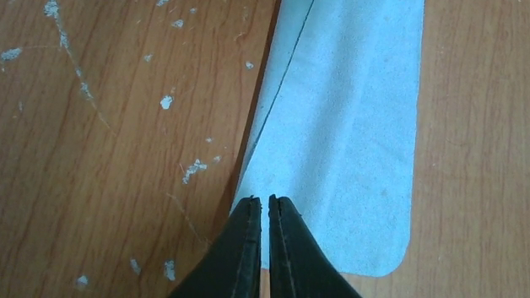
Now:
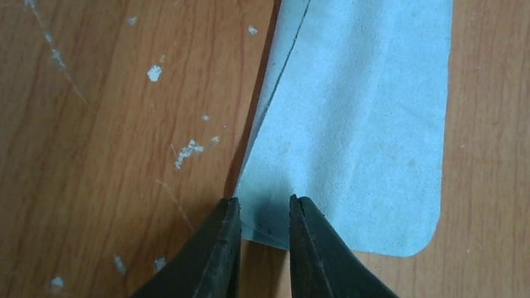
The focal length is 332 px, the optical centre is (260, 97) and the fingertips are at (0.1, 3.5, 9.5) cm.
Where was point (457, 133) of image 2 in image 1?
[429, 153]
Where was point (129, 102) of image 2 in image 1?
[145, 126]
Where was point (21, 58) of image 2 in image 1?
[56, 90]
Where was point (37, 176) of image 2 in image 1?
[67, 190]
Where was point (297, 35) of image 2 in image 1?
[282, 81]
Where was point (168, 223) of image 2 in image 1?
[176, 230]
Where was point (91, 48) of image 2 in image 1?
[114, 81]
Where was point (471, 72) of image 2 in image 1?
[441, 99]
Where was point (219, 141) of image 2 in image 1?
[220, 160]
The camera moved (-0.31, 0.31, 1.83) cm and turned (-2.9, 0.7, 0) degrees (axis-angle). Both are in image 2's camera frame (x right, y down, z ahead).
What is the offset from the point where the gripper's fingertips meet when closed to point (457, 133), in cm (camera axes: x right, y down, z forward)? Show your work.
Match in image 1: (429, 153)
Lens distortion: small
With the camera's turn undone = (429, 153) rotated by (2.9, -0.7, 0) degrees = (423, 136)
Disparity in x = 423 − 457 = -34 px
Pixels from centre = 423 − 260 = 163 px
Depth = (focal length × move right − pixels from centre × move ahead) ÷ disparity = (332 × (-0.31) − 163 × 1.83) ÷ (-34) = (-102.92 − 298.29) ÷ (-34) = -401.21 ÷ (-34) = 11.8 cm
Right of the camera = (x − centre x) × depth ÷ focal length = (457 − 260) × 11.8 ÷ 332 = 7.0 cm
Down from the camera = (y − centre y) × depth ÷ focal length = (133 − 97) × 11.8 ÷ 332 = 1.3 cm
From the fingertips = (right, down, depth) − fingertips = (7.0, 1.3, 11.8) − (0.1, 3.5, 9.5) = (6.9, -2.2, 2.3) cm
If I closed now, would that point be between the fingertips? no
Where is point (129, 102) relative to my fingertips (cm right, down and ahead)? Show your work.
Match in image 1: (145, 126)
Lens distortion: small
With the camera's turn undone = (145, 126) rotated by (2.9, -0.7, 0) degrees = (141, 109)
Disparity in x = 141 − 129 = 12 px
Pixels from centre = 141 − 260 = -119 px
Depth = (focal length × move right − pixels from centre × move ahead) ÷ disparity = (332 × (-0.31) − (-119) × 1.83) ÷ 12 = (-102.92 − (-217.77)) ÷ 12 = 114.85 ÷ 12 = 9.6 cm
Right of the camera = (x − centre x) × depth ÷ focal length = (129 − 260) × 9.6 ÷ 332 = -3.8 cm
Down from the camera = (y − centre y) × depth ÷ focal length = (102 − 97) × 9.6 ÷ 332 = 0.1 cm
From the fingertips = (right, down, depth) − fingertips = (-3.8, 0.1, 9.6) − (0.1, 3.5, 9.5) = (-3.9, -3.4, 0.1) cm
If I closed now, would that point be between the fingertips? no
